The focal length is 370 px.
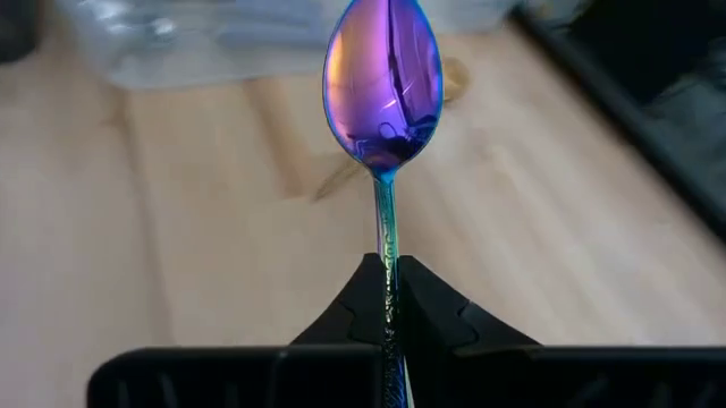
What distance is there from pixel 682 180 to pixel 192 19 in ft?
1.361

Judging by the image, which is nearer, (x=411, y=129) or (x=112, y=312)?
(x=411, y=129)

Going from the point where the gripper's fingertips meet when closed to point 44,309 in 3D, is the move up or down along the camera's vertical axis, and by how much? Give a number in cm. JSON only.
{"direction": "down", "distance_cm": 2.4}

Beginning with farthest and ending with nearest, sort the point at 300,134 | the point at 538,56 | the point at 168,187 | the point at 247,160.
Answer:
1. the point at 538,56
2. the point at 300,134
3. the point at 247,160
4. the point at 168,187

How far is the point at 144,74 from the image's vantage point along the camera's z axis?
0.226 m

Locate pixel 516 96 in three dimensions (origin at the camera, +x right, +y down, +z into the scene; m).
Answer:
(0.141, -0.099, 0.331)

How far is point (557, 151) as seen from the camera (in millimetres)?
302

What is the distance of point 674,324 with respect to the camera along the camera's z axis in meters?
0.234

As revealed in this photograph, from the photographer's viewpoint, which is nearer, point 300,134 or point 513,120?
point 300,134

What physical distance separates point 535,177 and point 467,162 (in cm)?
5.7

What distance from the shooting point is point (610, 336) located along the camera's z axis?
216 mm

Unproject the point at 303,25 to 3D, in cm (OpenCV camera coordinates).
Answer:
(-4.6, -14.5, 29.2)

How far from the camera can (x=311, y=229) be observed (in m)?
0.202

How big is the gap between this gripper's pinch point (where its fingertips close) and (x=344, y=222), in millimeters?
104

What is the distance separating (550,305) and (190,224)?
8.19 inches

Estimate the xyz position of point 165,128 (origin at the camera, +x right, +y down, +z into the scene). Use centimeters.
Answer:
(-11.4, -4.5, 21.2)

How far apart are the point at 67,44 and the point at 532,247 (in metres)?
0.322

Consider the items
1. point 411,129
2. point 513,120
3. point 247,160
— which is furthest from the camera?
point 513,120

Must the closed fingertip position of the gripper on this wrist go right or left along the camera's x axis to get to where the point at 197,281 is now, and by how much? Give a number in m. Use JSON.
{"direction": "left", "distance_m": 0.087}

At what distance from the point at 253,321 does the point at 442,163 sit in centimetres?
16.3

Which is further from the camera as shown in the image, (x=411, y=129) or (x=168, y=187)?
(x=168, y=187)

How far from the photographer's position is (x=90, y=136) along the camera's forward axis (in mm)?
197

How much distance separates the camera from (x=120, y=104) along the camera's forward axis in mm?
213

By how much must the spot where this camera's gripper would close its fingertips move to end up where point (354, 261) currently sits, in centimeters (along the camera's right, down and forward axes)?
(-1.4, 1.2, 8.9)

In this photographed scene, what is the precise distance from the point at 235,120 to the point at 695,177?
36.9 cm

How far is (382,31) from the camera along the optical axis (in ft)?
0.342

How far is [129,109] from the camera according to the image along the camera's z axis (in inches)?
8.38
